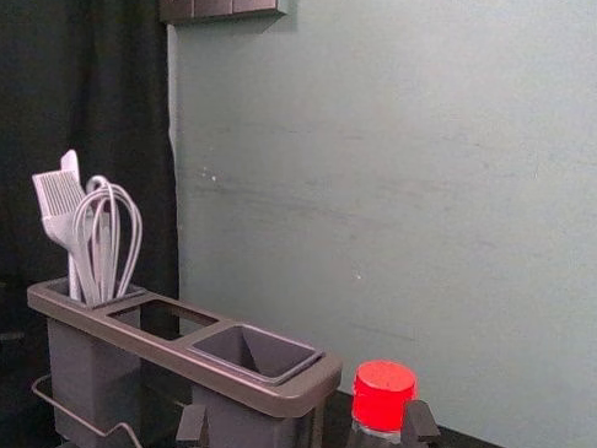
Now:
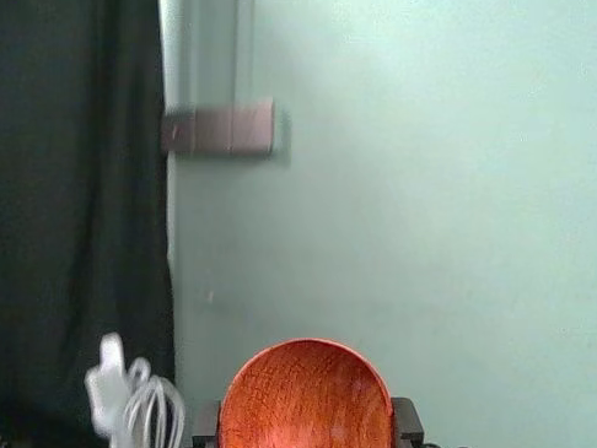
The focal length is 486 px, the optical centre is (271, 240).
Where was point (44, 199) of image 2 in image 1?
[34, 63]
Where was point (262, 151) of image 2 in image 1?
[267, 10]
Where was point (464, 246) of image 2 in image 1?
[485, 111]
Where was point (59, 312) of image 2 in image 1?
hidden
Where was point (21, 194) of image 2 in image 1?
[8, 55]
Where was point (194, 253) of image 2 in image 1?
[196, 132]
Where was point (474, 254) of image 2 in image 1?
[495, 121]
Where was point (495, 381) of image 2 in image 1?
[507, 259]
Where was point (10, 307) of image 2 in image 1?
[4, 178]
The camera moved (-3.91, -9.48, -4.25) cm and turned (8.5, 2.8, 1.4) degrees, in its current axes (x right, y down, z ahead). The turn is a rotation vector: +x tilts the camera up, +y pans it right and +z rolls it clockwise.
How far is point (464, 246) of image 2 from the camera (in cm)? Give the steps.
Same point in image 1: (485, 111)
Lens distortion: small
Without the rotation = (485, 111) rotated by (-8.5, -2.8, -1.4) degrees = (450, 183)
Shift in y = 183 - 246 = -63 px
Pixels from centre = 183 - 240 = -57 px
Depth = (focal length × move down - pixels from centre × move ahead) / shift = (486 × (-9.48) - (-57) × (-4.25)) / (-63) = (-4607.28 - 242.25) / (-63) = -4849.53 / (-63) = 77.0 cm
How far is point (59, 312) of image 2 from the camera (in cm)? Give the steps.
Same point in image 1: hidden, so can't triangulate
Depth by eye ≈ 92.1 cm
